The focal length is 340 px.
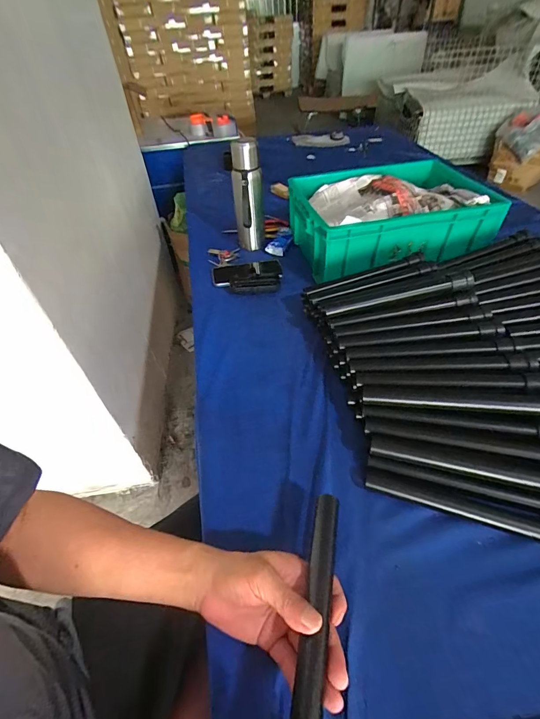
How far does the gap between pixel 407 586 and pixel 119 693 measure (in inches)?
12.92

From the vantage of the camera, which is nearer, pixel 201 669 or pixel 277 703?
pixel 277 703

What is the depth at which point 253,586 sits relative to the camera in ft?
1.00

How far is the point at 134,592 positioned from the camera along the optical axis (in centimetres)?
34.5

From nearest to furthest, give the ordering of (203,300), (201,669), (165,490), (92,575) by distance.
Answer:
(92,575)
(201,669)
(203,300)
(165,490)

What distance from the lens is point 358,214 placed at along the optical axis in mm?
712

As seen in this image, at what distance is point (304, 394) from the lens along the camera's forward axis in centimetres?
54.7

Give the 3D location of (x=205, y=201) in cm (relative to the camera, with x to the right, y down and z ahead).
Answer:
(-22.1, -54.1, 117.3)

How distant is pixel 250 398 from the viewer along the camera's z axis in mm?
549

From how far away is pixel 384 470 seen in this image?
0.44 metres

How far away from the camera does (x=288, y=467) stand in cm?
46.5

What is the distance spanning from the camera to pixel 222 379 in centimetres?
58.1

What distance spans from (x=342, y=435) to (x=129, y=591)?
0.31 meters

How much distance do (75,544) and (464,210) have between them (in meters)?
0.83

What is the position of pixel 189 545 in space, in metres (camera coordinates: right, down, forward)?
(-0.084, 0.194, 0.357)

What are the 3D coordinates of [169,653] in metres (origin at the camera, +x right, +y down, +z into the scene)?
(-0.118, 0.345, 0.402)

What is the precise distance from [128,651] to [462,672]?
35.6 cm

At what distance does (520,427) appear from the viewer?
1.407 ft

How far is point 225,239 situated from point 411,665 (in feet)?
2.89

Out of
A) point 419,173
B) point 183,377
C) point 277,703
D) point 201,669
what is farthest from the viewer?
point 183,377

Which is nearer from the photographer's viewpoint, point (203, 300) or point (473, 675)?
point (473, 675)
